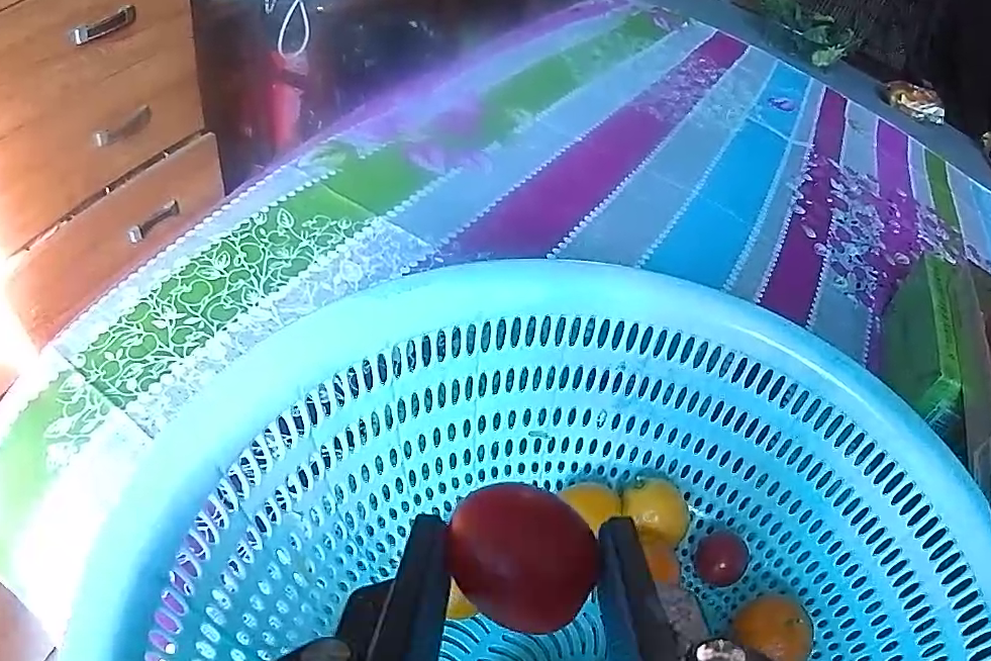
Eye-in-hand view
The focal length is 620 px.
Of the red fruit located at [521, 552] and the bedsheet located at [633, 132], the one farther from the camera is the bedsheet.
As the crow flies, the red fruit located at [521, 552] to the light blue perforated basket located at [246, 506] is 12.8 cm.
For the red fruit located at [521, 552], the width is 2.9 cm.
